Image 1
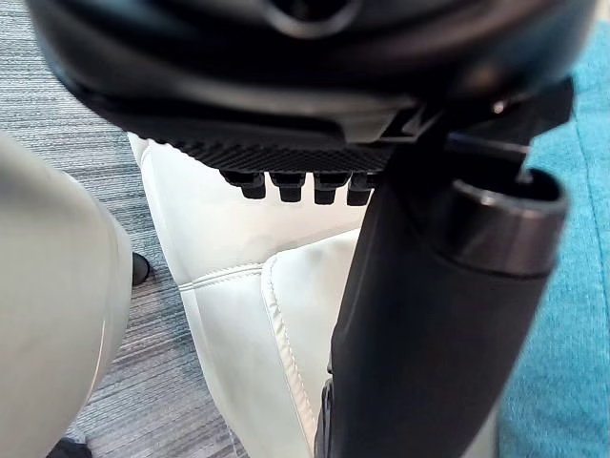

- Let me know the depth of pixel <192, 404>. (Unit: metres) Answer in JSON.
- {"result_m": 0.580}
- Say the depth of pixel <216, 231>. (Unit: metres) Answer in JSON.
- {"result_m": 0.241}
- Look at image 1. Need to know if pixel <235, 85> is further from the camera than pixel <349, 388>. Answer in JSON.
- {"result": false}
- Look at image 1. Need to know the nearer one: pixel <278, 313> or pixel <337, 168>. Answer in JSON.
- {"result": "pixel <337, 168>"}
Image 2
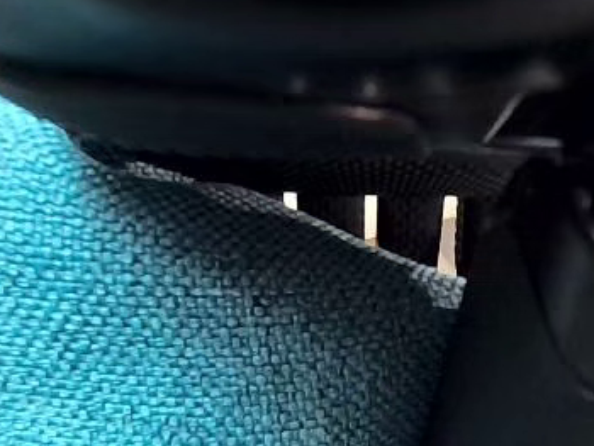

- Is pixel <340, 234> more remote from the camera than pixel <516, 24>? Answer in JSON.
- {"result": true}
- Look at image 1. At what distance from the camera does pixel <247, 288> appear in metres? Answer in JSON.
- {"result_m": 0.231}
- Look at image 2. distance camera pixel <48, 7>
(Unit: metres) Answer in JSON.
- {"result_m": 0.051}
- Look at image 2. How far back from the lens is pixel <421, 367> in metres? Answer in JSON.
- {"result_m": 0.063}
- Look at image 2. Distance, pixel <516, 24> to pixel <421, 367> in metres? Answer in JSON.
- {"result_m": 0.041}
